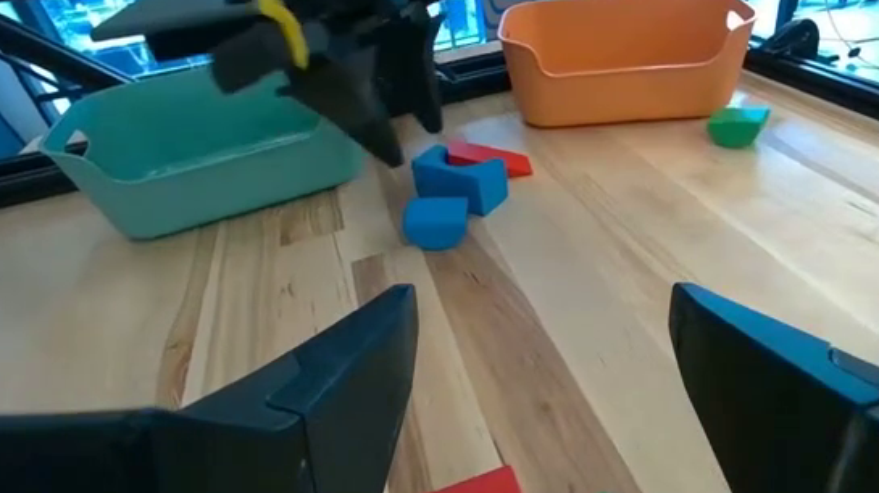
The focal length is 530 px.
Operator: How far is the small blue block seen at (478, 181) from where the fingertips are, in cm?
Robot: 23.3 cm
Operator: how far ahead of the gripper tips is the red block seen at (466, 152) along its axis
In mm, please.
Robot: 275 mm
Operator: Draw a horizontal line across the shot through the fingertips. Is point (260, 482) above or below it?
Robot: below
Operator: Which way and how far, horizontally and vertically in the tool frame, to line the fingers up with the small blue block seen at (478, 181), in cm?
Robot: left 2.6 cm, down 4.2 cm
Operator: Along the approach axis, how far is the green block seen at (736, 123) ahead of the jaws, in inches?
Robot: 11.2 in
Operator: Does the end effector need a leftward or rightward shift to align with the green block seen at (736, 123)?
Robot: right
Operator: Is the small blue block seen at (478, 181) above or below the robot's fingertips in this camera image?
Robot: above
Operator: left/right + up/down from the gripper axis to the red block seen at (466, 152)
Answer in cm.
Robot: left 3.6 cm, down 3.5 cm
